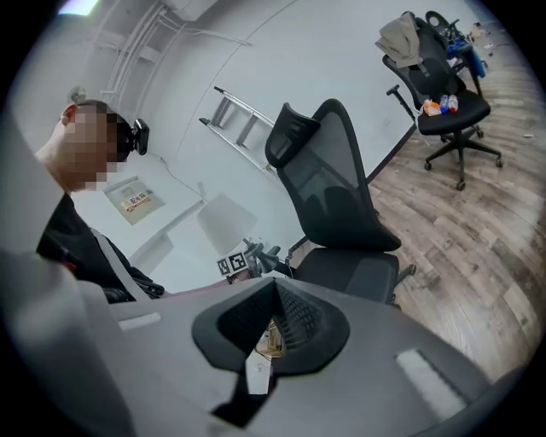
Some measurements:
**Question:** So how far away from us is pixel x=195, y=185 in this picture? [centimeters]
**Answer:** Approximately 145.3 centimeters.

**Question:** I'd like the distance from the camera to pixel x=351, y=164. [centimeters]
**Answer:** It's roughly 35.5 centimeters from the lens.

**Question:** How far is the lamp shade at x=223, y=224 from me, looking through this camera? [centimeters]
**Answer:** Roughly 39.0 centimeters from the viewpoint.

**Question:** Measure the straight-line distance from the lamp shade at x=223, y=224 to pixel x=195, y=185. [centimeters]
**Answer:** My estimate is 140.7 centimeters.

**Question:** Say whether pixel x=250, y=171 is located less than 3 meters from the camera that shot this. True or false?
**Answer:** true

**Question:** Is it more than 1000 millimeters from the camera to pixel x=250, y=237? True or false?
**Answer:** true

